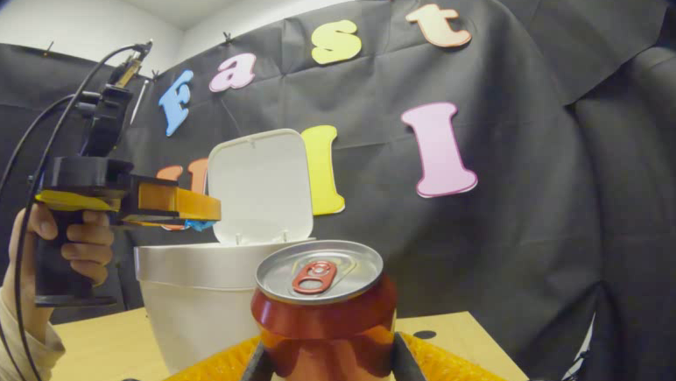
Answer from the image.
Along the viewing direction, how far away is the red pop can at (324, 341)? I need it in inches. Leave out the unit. 3.5
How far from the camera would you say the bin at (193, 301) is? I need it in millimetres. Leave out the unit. 225
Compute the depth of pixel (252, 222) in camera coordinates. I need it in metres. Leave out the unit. 0.438
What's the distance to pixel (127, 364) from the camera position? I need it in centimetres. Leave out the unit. 34.0
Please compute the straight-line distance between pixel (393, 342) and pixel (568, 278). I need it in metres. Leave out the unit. 0.746
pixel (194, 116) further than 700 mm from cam yep
